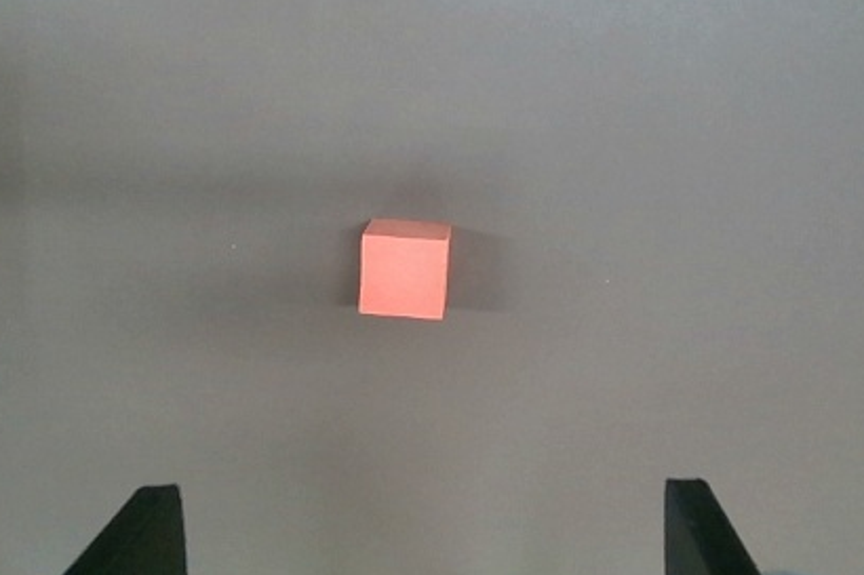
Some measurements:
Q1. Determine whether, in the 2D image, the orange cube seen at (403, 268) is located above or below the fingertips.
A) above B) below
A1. A

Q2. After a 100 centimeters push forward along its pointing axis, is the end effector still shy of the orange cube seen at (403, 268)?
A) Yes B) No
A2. B

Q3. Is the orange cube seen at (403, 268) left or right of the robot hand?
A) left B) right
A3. A

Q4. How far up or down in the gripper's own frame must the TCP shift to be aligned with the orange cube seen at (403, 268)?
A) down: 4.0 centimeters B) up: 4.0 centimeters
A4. A

